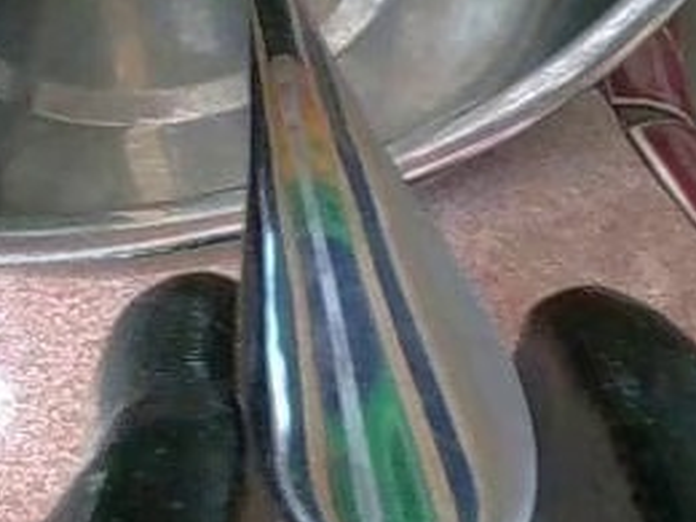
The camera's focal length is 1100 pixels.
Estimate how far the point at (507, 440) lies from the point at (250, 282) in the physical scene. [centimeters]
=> I get 2.4 cm.
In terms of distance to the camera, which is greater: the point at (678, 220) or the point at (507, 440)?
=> I'd go with the point at (678, 220).
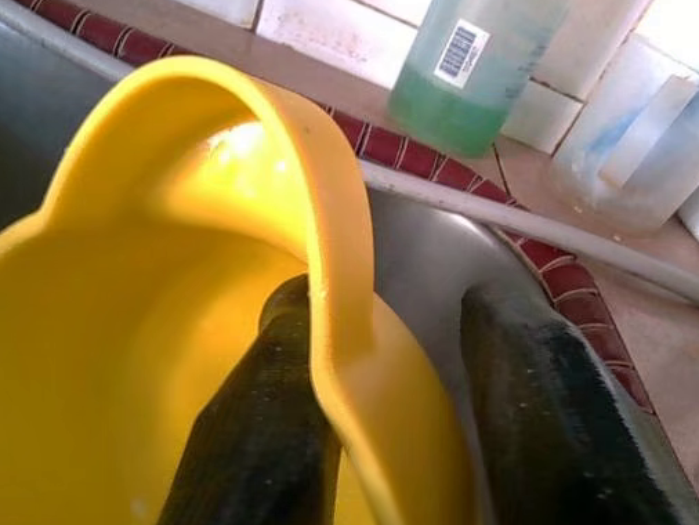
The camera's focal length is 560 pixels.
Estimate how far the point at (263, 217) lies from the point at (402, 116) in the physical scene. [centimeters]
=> I get 19.5 cm.
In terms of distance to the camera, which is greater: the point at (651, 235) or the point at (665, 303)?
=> I'd go with the point at (651, 235).
